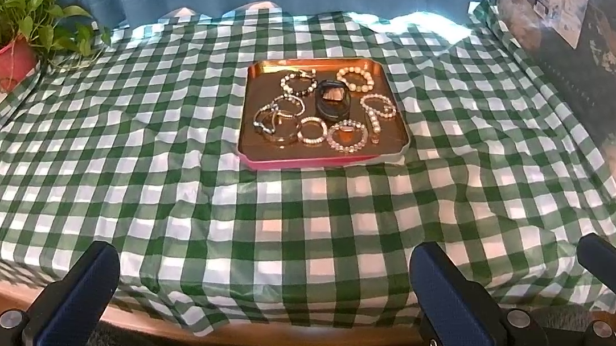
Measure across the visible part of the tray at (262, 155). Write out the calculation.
Real span: about 26.2 cm
Opposite edges: (242, 116), (399, 109)
Span in pixels = sqrt((399 - 242)^2 + (116 - 109)^2) = 157 px
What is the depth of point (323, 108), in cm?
54.7
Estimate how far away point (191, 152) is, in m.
0.523
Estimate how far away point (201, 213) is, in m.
0.452
